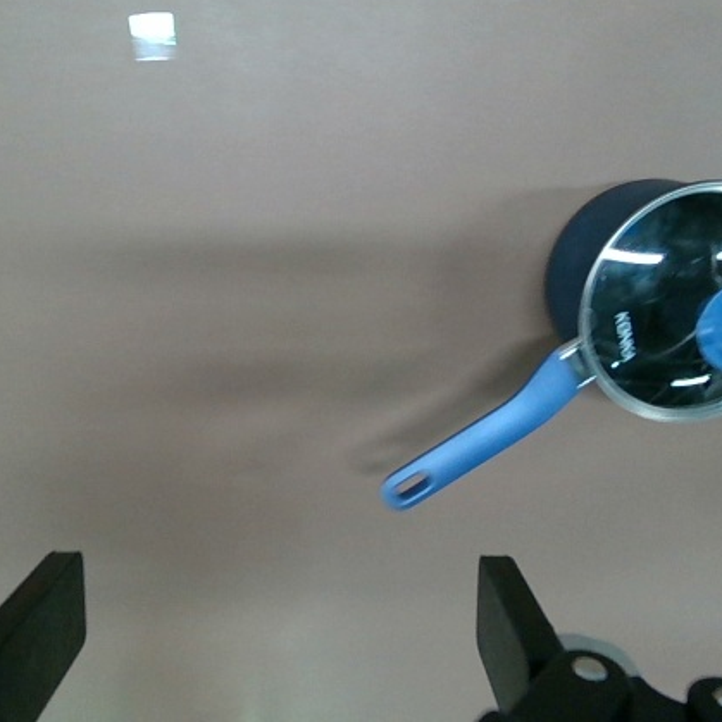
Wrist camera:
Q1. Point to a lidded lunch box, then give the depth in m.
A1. lidded lunch box not visible

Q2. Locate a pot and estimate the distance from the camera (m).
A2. x=683, y=300, 0.441 meters

